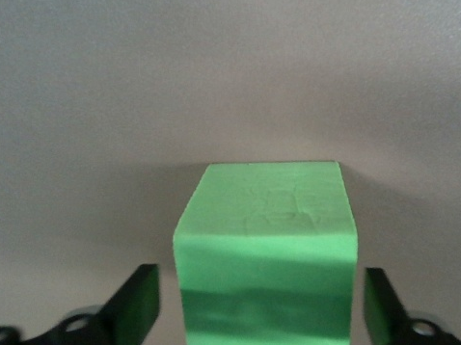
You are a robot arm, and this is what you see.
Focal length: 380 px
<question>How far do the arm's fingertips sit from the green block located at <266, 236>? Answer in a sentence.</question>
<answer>The distance separating the green block located at <266, 236> from the fingertips is 5.8 centimetres.</answer>
